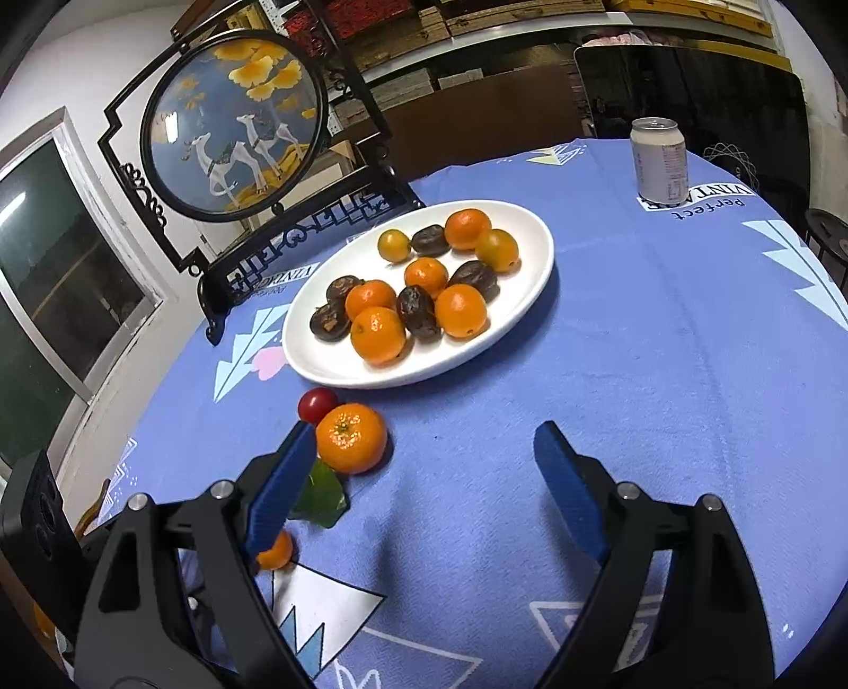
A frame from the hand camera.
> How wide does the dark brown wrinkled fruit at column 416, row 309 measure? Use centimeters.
2.5
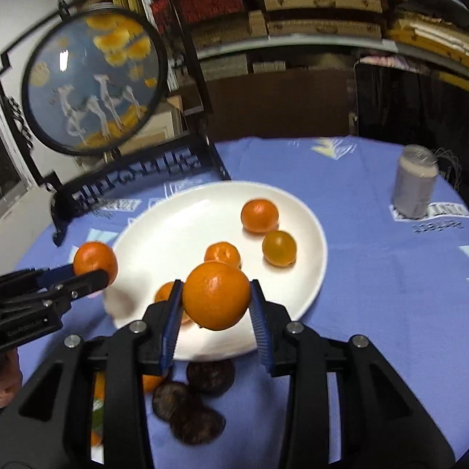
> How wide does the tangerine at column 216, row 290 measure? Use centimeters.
3.4
